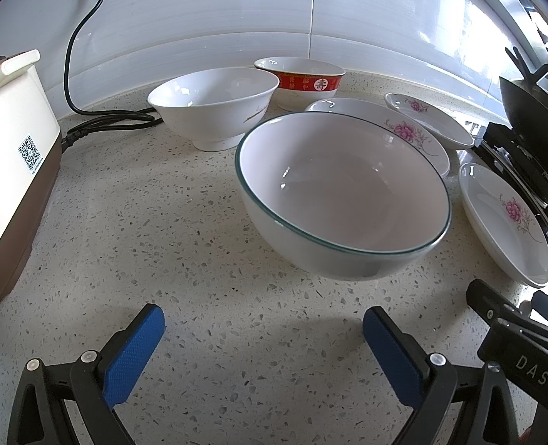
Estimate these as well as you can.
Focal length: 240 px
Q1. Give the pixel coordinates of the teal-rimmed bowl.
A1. [344, 189]

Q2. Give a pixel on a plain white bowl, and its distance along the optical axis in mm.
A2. [215, 104], 145 mm

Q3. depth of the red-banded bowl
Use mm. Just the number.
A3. 216

